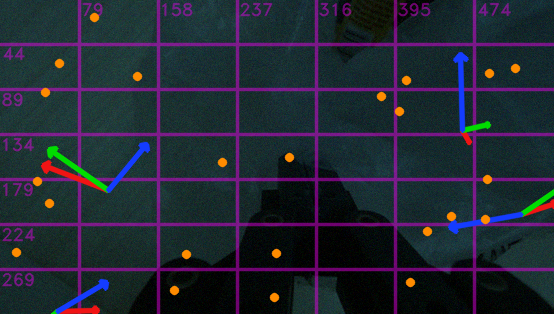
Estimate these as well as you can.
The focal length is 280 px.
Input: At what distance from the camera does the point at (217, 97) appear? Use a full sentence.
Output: The point at (217, 97) lies at roughly 166 mm from the camera.
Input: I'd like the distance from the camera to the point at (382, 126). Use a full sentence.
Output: The point at (382, 126) lies at roughly 155 mm from the camera.
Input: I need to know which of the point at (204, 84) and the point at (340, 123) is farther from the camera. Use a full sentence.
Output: Of the pair the point at (204, 84) and the point at (340, 123), the one farther out is the point at (204, 84).
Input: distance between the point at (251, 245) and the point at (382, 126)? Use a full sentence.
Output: In the real scene, the point at (251, 245) and the point at (382, 126) are separated by 118 mm, point to point.
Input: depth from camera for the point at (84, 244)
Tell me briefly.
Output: The depth of the point at (84, 244) is 147 mm.
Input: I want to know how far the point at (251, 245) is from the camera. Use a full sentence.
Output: From where the picture was taken, the point at (251, 245) is about 63 mm away.
